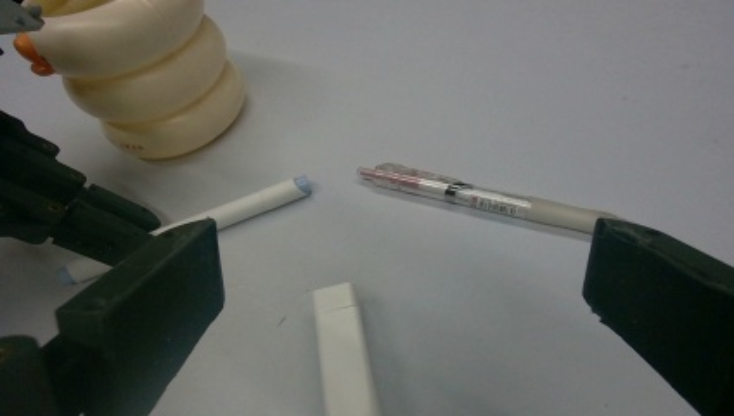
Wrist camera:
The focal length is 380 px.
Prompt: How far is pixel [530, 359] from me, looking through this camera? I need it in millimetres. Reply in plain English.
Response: Around 152 mm.

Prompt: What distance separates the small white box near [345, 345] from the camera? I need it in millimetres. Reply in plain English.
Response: About 147 mm.

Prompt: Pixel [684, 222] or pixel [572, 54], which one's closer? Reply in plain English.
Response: The closer one is pixel [684, 222].

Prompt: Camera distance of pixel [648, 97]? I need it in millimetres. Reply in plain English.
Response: Looks like 230 mm.

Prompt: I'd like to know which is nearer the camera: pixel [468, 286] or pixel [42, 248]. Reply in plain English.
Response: That's pixel [468, 286].

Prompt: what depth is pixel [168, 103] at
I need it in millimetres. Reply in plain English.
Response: I'd say 226 mm.

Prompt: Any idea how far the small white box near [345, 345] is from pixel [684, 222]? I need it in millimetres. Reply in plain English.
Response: I get 170 mm.

